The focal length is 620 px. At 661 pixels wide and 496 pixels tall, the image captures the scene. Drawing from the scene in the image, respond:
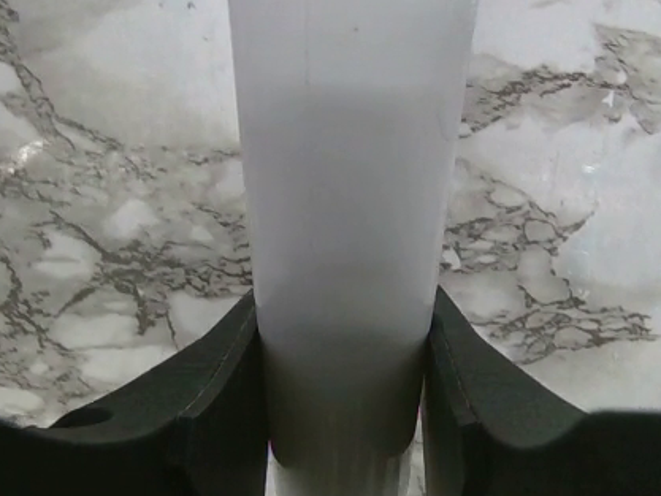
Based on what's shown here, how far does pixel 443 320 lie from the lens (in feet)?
0.379

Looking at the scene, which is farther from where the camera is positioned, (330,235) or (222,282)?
(222,282)

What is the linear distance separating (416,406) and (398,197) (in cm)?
5.4

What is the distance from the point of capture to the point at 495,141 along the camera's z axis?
0.223 m

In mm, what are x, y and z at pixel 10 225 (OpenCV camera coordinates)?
(-103, -7, 208)

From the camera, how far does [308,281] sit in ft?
0.317

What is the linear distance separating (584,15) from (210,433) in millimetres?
209

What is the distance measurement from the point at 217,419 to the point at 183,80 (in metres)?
0.148

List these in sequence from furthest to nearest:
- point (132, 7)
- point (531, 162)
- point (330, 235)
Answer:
point (531, 162) > point (132, 7) > point (330, 235)

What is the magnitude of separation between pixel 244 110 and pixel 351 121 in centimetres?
1.7

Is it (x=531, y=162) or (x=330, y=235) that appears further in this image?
(x=531, y=162)

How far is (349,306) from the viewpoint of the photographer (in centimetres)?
9.8

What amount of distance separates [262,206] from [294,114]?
0.058 feet

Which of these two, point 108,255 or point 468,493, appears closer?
point 468,493

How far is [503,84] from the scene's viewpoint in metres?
0.221

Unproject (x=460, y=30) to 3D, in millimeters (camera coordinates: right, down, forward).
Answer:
(17, -28, 77)

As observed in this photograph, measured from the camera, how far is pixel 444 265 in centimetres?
22.6

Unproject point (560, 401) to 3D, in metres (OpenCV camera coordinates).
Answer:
(0.030, 0.020, 0.079)

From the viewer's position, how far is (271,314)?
107 mm

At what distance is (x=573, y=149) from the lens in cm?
22.7

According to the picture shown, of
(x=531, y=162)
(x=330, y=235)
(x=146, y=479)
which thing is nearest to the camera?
(x=146, y=479)

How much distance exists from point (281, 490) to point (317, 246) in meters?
0.072

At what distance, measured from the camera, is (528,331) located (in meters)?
0.233
